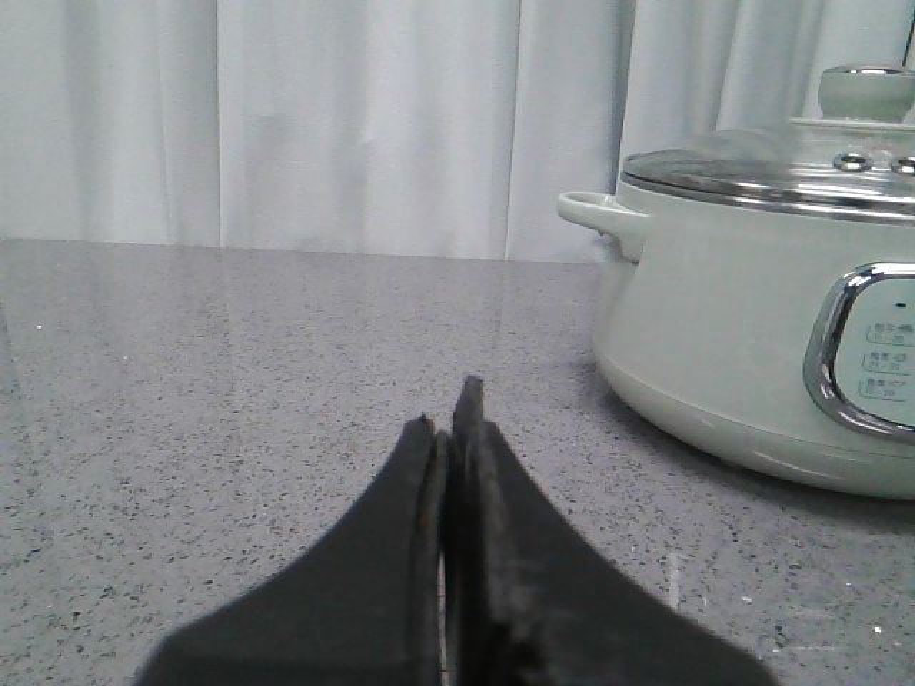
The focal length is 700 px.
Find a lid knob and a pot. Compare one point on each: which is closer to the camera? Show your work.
Lid knob: at (855, 92), depth ≈ 35.6 cm
Pot: at (754, 327), depth ≈ 30.5 cm
Compare the depths: 30.5 < 35.6
Closer: pot
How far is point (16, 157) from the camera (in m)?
0.750
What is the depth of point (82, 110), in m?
0.736
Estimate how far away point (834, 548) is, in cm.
29.0
